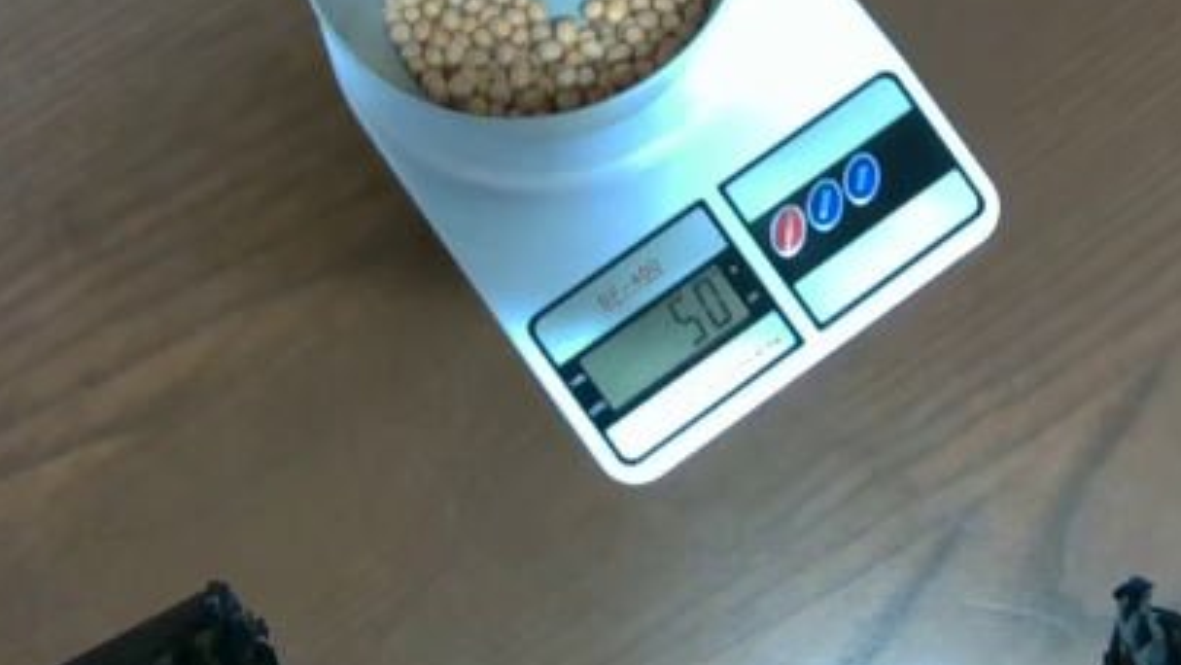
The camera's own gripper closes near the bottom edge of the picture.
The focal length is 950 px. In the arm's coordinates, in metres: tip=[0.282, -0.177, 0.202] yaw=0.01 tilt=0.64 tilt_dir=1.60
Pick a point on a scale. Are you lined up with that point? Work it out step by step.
Scale: at (730, 278)
Going straight down, the gripper lands at: (698, 549)
Offset right in the picture ≈ 0.010 m
Offset up in the picture ≈ 0.084 m
Picture right, in the arm's axes = (cos(yaw), sin(yaw)) = (cos(0.01), sin(0.01)) = (1.000, 0.010)
Picture up, in the arm's axes = (-sin(yaw), cos(yaw)) = (-0.010, 1.000)
Move = offset right × picture right + offset up × picture up = 0.010 × (1.000, 0.010) + 0.084 × (-0.010, 1.000) = (0.009, 0.084) m
Goal = tip + move = (0.282, -0.177) + (0.009, 0.084) = (0.291, -0.093) m
Distance to move = √(0.009² + 0.084²) = 0.084 m
Lined up (within 0.02 m)? 0.084 ≥ 0.02, so no
